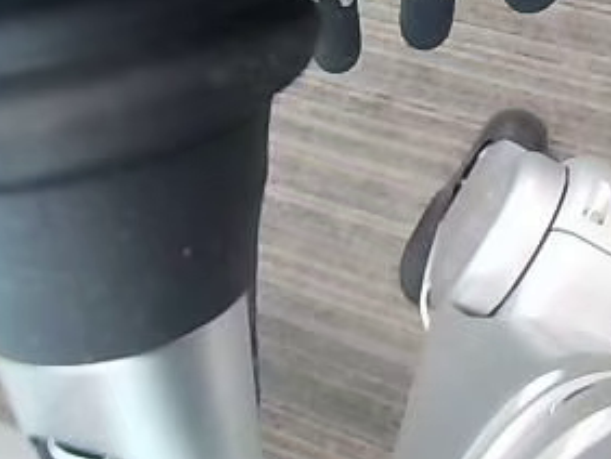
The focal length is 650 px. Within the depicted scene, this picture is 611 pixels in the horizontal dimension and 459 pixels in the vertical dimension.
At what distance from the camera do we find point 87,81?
0.052 m

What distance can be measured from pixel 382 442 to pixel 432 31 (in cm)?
51.0

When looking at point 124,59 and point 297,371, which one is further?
point 297,371

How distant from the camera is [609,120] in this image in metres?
0.576

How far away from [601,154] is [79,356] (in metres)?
0.591

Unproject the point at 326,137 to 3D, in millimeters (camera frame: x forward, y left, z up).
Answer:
(632, -20, 89)

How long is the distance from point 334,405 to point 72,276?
1.998ft

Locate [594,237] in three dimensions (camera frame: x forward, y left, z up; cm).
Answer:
(28.8, -12.6, -0.3)

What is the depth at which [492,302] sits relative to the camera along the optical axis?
289mm

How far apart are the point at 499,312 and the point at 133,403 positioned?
0.773 feet

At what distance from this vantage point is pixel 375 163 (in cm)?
62.2

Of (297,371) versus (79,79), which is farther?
(297,371)

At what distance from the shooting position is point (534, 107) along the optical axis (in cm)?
58.7

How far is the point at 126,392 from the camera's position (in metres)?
0.069

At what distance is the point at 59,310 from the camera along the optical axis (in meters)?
0.062

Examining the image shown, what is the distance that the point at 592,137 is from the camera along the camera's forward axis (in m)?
0.578

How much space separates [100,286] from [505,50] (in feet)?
1.934

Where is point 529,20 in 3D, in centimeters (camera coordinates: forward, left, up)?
(58.6, -20.1, 18.7)

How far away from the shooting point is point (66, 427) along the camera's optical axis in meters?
0.074

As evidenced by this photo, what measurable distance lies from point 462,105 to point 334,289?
0.692 ft
